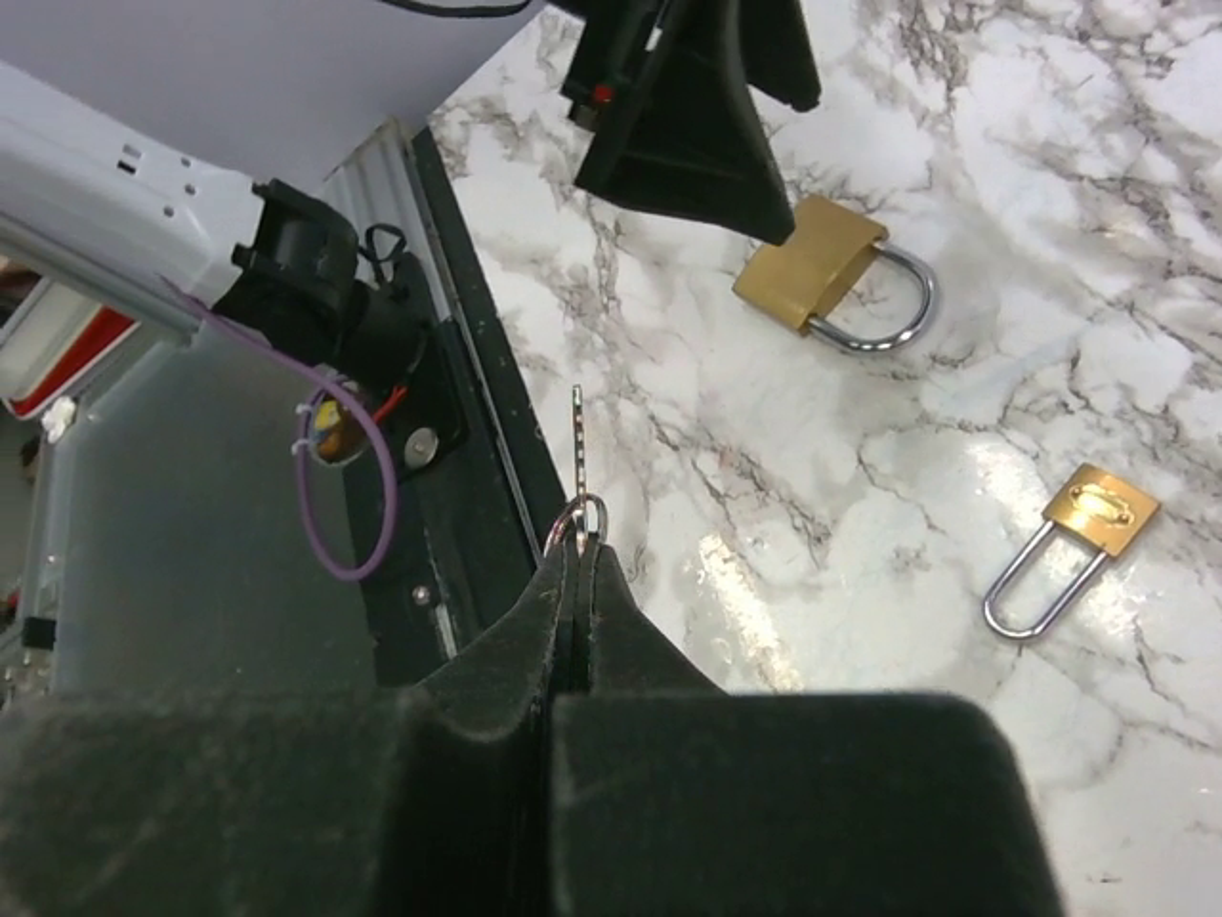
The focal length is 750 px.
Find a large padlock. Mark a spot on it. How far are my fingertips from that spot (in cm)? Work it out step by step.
Where the fingertips would meet: at (585, 562), depth ~ 14.9 cm
Large padlock: at (795, 281), depth ~ 37.7 cm
Forward = object depth - fingertip depth = 37.7 - 14.9 = 22.8 cm
Right of the fingertips ~ 9.6 cm
Down from the fingertips ~ -11.1 cm
Total distance = sqrt(forward**2 + right**2 + down**2) = sqrt(22.8**2 + 9.6**2 + (-11.1)**2) = 27.1 cm
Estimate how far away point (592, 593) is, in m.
0.11
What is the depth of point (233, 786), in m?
0.03
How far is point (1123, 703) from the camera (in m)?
0.26
